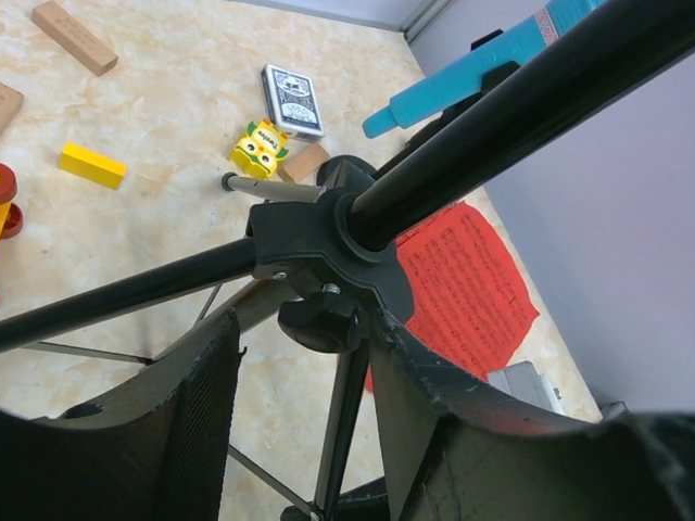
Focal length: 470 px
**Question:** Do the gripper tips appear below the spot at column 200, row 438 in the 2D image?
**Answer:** no

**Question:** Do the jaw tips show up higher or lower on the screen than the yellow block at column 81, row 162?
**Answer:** lower

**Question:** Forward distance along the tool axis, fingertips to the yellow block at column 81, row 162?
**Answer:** 22.5 cm

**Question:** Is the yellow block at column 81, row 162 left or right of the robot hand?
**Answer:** left

